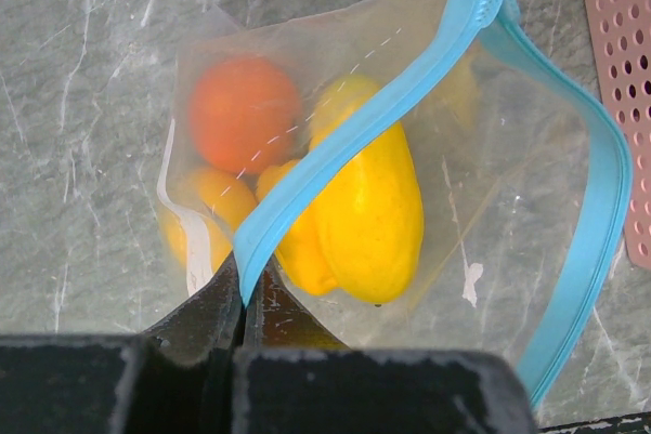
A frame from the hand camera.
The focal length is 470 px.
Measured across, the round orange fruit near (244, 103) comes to 80 millimetres.
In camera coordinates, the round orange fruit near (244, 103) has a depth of 340 millimetres.
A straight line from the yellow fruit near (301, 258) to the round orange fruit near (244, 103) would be 126 millimetres long.
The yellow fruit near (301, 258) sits 282 millimetres from the camera.
